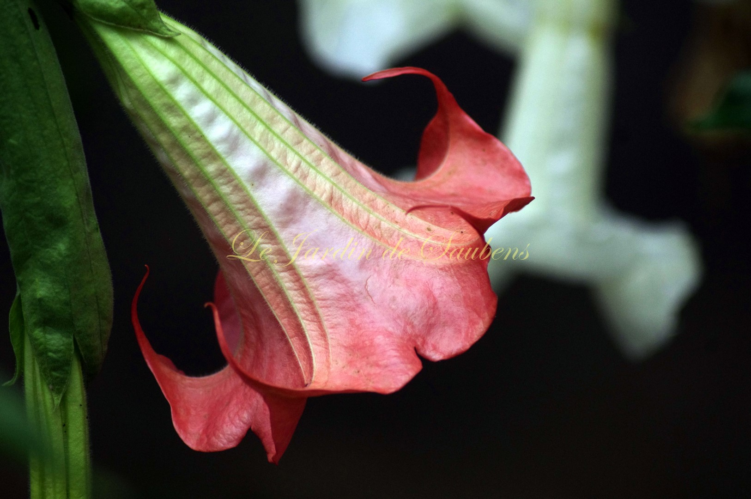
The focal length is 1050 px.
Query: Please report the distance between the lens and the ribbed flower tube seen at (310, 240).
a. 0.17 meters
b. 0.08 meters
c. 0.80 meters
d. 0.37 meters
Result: d. 0.37 meters
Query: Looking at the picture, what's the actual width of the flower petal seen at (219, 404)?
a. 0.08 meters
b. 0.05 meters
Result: b. 0.05 meters
